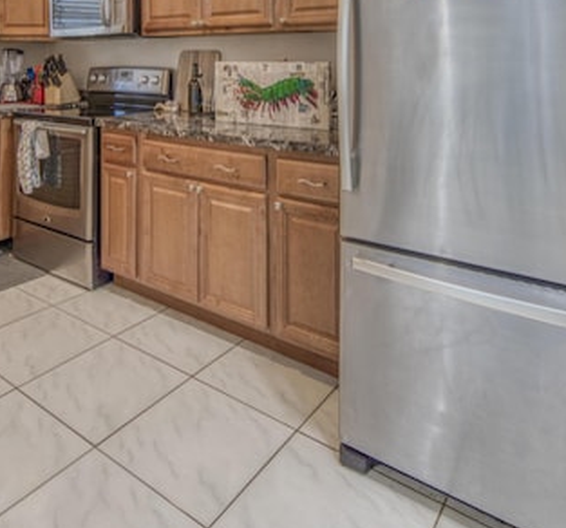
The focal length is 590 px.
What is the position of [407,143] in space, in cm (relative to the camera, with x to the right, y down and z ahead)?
(32, -32, 159)

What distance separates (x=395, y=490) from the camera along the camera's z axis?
6.06ft

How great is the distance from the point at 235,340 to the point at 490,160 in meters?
1.57

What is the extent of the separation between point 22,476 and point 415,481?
119 centimetres

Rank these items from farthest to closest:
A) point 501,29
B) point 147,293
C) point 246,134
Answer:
point 147,293 > point 246,134 > point 501,29

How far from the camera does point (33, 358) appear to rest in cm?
243

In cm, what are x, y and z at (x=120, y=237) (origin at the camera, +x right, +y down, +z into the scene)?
(-86, -14, 304)

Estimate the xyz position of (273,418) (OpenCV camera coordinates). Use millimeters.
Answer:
(-42, 546, 2158)

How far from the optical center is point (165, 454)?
1910 mm

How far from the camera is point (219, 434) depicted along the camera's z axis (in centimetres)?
203

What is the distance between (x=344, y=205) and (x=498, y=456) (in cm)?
77

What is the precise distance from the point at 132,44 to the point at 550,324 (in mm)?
3119

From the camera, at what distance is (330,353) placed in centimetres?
236

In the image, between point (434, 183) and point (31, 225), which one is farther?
point (31, 225)

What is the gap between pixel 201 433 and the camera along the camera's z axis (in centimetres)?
203

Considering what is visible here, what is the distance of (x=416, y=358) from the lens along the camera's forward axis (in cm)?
170

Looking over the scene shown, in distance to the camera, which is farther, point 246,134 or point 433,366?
point 246,134

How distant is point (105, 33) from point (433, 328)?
2.62 m

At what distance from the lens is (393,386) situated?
1766mm

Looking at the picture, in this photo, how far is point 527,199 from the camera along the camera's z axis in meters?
1.45

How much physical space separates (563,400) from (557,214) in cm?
44

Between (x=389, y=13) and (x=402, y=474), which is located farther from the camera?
(x=402, y=474)

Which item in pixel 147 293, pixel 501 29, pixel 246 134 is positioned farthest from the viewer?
pixel 147 293
